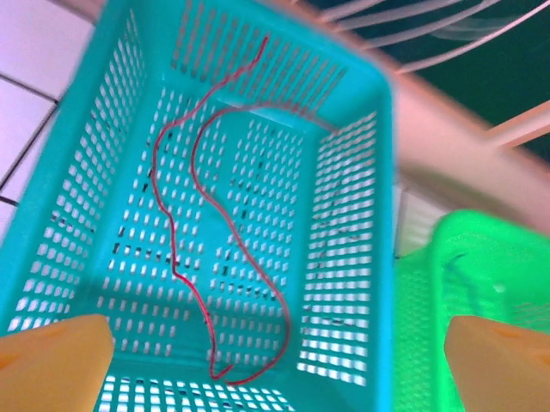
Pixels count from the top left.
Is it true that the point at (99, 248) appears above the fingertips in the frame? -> yes
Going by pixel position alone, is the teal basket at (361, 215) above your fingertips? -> yes
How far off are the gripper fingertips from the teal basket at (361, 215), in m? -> 0.234
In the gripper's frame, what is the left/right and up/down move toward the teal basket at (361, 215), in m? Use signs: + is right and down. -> 0.078, 0.073
